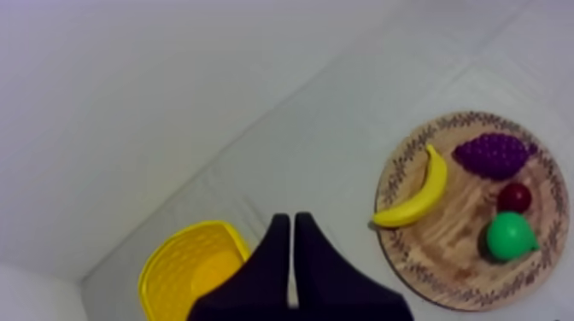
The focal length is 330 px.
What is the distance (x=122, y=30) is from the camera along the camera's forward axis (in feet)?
1.305

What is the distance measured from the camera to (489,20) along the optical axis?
587 mm

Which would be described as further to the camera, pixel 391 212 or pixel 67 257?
pixel 67 257

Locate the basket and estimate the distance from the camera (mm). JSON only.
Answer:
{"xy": [184, 274], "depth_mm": 519}

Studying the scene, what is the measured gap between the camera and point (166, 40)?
0.447 metres

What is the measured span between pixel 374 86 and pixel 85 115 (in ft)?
1.670

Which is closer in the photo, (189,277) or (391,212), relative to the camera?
(391,212)

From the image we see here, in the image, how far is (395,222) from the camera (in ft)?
1.482

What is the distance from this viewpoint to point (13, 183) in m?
0.411

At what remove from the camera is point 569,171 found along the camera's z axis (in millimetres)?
408

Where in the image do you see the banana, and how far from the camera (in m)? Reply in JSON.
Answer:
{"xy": [434, 185], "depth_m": 0.453}

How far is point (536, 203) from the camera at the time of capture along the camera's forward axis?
0.412m

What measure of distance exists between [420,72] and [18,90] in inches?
27.07

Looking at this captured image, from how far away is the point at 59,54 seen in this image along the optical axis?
1.179ft

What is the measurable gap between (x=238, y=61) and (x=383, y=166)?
30.0 centimetres

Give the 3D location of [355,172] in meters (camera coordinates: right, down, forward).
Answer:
(0.115, 0.016, 0.541)

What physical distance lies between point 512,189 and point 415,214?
0.160 m

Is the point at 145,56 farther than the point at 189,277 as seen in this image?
No

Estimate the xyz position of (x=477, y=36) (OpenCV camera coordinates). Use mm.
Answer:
(406, -270, 581)

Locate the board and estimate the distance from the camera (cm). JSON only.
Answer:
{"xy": [428, 267], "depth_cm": 43.3}
